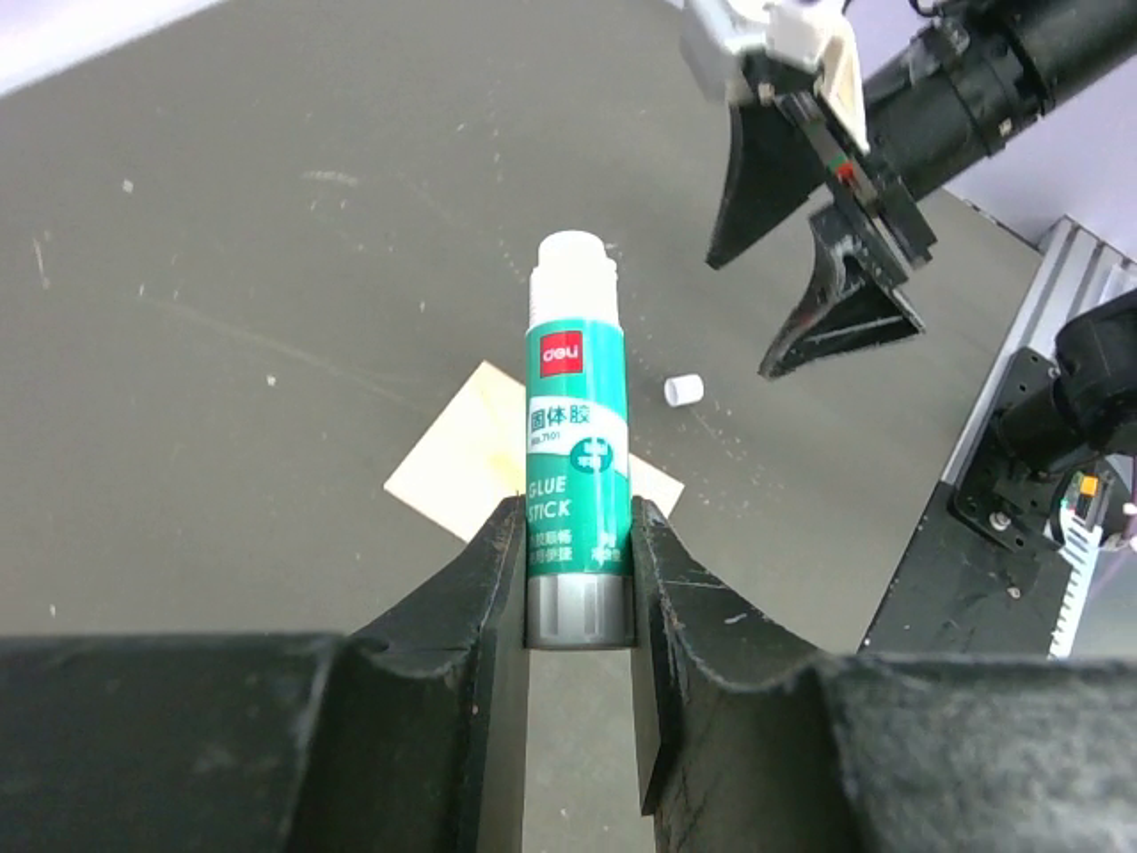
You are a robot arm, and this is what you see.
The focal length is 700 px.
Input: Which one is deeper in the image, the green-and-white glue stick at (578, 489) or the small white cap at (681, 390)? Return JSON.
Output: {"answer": "small white cap"}
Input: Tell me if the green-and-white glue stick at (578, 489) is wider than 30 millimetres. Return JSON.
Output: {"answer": false}
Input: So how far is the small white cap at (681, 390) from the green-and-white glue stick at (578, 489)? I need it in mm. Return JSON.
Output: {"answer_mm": 371}
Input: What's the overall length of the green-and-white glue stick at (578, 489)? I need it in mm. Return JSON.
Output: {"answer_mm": 83}
